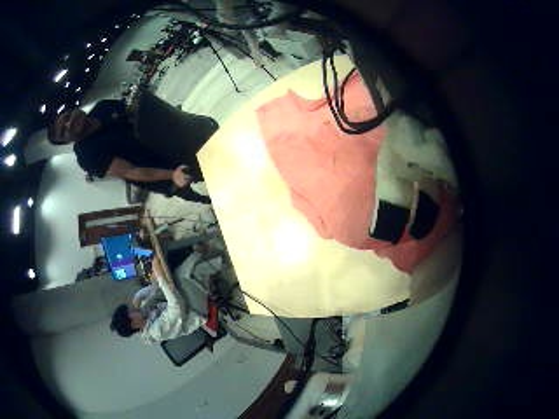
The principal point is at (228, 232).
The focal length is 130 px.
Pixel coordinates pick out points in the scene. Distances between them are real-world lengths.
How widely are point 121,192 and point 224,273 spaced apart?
13.392 feet

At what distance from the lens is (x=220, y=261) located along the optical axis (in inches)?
52.88

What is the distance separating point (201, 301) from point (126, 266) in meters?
1.25

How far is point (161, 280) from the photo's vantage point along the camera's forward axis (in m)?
0.93

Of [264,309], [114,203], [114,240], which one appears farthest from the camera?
[114,203]

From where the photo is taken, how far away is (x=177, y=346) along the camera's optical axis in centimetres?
111.1

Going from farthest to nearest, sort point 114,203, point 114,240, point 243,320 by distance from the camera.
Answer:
point 114,203 > point 243,320 > point 114,240

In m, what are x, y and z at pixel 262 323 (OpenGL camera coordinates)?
(0.435, -1.157, -1.408)

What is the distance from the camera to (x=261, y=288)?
1.500 ft

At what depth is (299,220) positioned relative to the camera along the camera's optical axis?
1.090ft

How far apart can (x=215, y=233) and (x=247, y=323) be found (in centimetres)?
135.6

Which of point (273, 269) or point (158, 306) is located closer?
point (273, 269)

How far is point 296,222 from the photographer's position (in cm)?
34.0

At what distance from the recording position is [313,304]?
331 mm

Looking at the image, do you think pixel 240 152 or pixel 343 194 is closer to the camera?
pixel 343 194

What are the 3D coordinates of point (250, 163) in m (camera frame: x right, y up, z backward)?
(0.073, 0.228, -0.395)

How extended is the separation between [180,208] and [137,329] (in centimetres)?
187.4

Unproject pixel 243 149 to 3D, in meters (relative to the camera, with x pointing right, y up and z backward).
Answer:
(0.052, 0.286, -0.400)

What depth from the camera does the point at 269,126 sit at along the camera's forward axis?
0.891ft

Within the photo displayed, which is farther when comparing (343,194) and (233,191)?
(233,191)

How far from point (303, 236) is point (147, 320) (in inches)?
49.76

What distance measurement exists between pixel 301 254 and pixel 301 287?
11.0 cm

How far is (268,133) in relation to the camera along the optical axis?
28.4 centimetres
